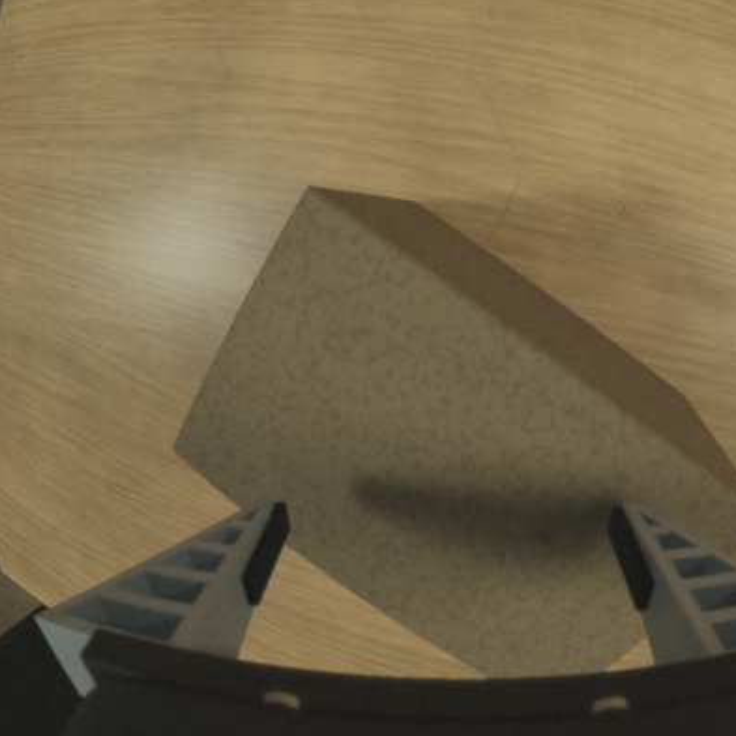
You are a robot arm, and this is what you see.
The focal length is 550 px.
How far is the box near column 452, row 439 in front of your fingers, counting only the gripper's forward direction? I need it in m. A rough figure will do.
Around 0.01 m forward.

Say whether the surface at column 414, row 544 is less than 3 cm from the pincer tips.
Yep

